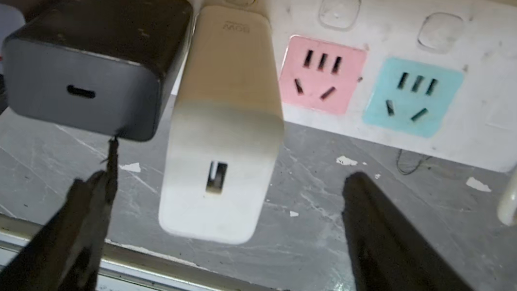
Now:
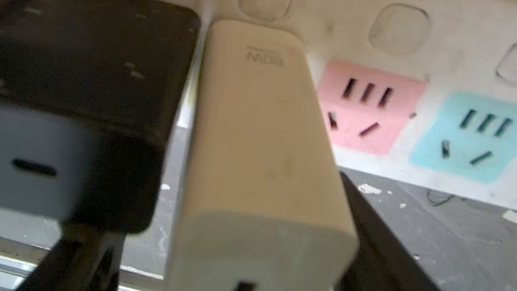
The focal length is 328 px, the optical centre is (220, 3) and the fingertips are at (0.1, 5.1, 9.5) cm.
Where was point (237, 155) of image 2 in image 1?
[210, 79]
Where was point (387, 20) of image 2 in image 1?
[330, 2]
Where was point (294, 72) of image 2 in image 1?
[257, 36]
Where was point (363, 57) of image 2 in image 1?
[315, 32]
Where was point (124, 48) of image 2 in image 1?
[136, 21]
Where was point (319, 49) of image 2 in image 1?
[282, 27]
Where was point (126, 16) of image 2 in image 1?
[137, 3]
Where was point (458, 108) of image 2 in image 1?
[394, 71]
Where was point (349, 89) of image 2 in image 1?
[308, 59]
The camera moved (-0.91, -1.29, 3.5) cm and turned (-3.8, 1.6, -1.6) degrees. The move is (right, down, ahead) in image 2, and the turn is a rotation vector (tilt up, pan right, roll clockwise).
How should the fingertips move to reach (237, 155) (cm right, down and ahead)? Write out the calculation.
In image 1: (210, 79)
Lens distortion: small
With the camera's turn undone = (210, 79) rotated by (3.8, -1.6, 1.6) degrees = (199, 56)
Parallax in y = 56 - 155 = -99 px
Pixels from centre = 56 - 3 = 53 px
Depth = (focal length · move down - pixels from centre · move ahead) / parallax = (328 · (-1.29) - 53 · 3.5) / (-99) = (-423.12 - 185.5) / (-99) = -608.62 / (-99) = 6.1 cm
Right of the camera = (x - centre x) · depth / focal length = (237 - 220) · 6.1 / 328 = 0.3 cm
Down from the camera = (y - centre y) · depth / focal length = (155 - 3) · 6.1 / 328 = 2.8 cm
Offset = (right, down, depth) - fingertips = (0.3, 2.8, 6.1) - (0.1, 5.1, 9.5) = (0.2, -2.3, -3.4) cm
Between the fingers? no
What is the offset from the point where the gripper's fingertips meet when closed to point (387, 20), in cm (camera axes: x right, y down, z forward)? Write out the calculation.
In image 1: (330, 2)
Lens distortion: small
With the camera's turn undone = (330, 2) rotated by (3.8, -1.6, 1.6) degrees = (320, -17)
Parallax in x = 320 - 387 = -67 px
Pixels from centre = 320 - 220 = 100 px
Depth = (focal length · move right - pixels from centre · move ahead) / parallax = (328 · (-0.91) - 100 · 3.5) / (-67) = (-298.48 - 350) / (-67) = -648.48 / (-67) = 9.7 cm
Right of the camera = (x - centre x) · depth / focal length = (387 - 220) · 9.7 / 328 = 4.9 cm
Down from the camera = (y - centre y) · depth / focal length = (20 - 3) · 9.7 / 328 = 0.5 cm
Offset = (right, down, depth) - fingertips = (4.9, 0.5, 9.7) - (0.1, 5.1, 9.5) = (4.8, -4.6, 0.2) cm
Between the fingers? no
